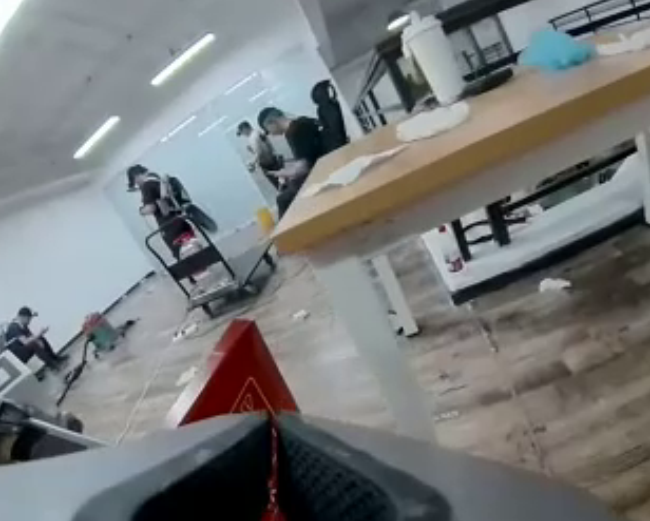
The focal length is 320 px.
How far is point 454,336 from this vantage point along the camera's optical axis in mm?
1141

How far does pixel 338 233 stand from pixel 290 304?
68.14 inches

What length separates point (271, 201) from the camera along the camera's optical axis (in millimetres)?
5574

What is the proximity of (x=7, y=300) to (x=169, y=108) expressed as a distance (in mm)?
4348

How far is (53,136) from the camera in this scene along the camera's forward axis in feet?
14.492

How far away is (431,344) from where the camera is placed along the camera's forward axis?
1161mm

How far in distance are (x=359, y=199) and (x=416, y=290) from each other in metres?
1.289

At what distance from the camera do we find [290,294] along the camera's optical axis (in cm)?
216.6

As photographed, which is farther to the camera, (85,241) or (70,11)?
(85,241)

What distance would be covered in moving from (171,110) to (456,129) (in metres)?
6.099

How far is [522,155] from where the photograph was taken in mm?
299

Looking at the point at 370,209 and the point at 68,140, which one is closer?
the point at 370,209

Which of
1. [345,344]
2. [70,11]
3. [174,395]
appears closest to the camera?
[345,344]

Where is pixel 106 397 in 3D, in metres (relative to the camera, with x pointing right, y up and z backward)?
(-1.644, -1.075, -1.988)

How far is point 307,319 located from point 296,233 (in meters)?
1.489

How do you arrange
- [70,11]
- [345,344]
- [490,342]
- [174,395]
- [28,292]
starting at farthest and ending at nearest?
[28,292] > [70,11] > [174,395] > [345,344] > [490,342]

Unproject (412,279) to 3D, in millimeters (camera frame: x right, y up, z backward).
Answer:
(444, -96, -1611)

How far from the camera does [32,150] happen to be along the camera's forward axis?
4169mm

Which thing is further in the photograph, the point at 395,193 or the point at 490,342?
the point at 490,342

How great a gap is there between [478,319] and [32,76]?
5.375m

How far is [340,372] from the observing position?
4.142 feet

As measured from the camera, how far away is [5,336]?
116.37 inches

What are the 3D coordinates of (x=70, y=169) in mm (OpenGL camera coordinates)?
(-4756, 1754, -4761)
